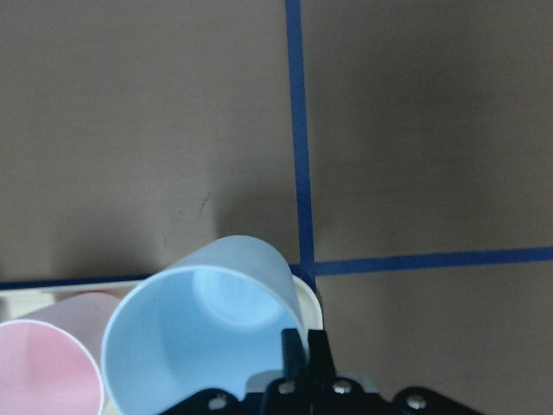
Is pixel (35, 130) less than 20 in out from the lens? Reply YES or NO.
YES
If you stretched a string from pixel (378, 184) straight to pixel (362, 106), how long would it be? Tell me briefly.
Around 2.1 in.
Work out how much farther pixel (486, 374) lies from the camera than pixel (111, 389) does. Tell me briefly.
Close to 5.3 in.
